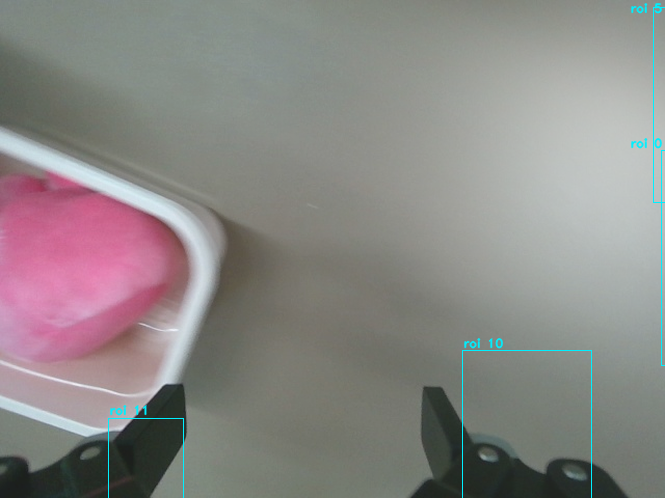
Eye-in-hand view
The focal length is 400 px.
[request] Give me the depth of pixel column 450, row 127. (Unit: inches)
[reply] about 17.4 in
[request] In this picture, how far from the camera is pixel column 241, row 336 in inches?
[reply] about 19.5 in
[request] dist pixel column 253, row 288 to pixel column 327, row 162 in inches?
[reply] about 6.8 in
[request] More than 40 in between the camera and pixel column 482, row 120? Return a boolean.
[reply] false
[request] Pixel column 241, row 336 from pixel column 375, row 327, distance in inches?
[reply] about 6.5 in
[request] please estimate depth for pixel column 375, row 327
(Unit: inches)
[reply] about 19.3 in
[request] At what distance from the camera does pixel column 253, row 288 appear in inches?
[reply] about 18.9 in
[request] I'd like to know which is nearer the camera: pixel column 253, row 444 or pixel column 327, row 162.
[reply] pixel column 327, row 162
